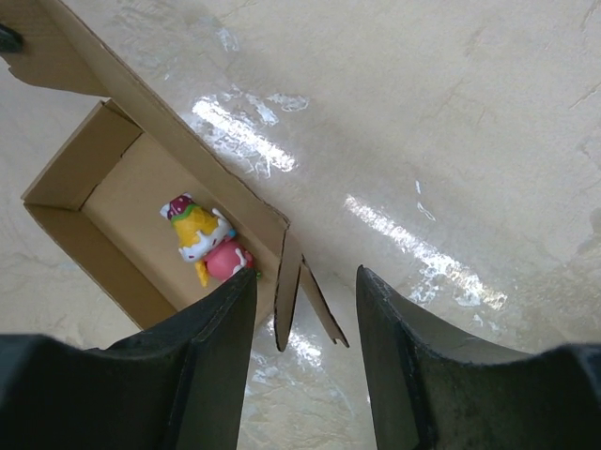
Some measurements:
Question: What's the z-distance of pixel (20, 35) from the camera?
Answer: 19.3 cm

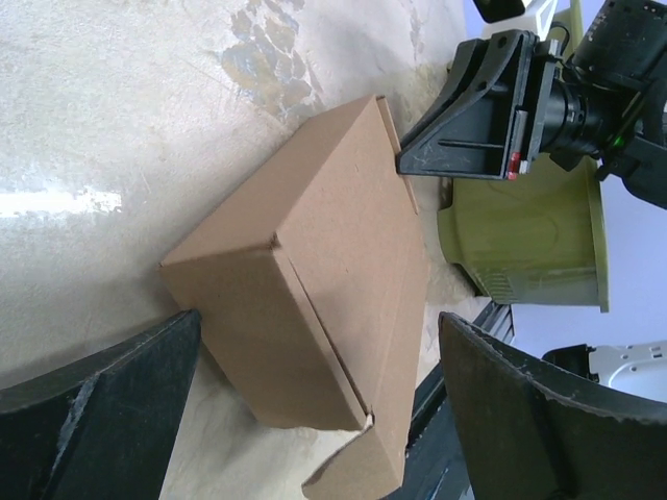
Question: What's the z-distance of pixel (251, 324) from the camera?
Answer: 14.6 cm

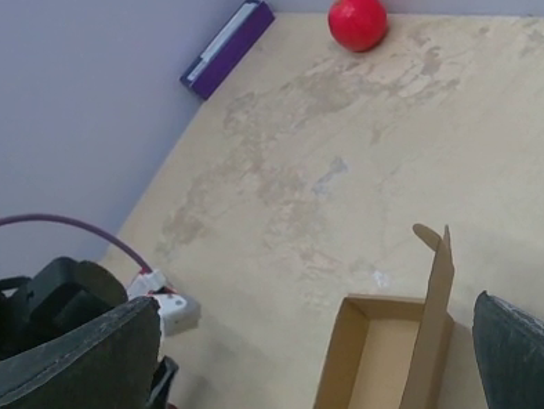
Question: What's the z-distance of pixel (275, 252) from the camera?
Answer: 66.9 cm

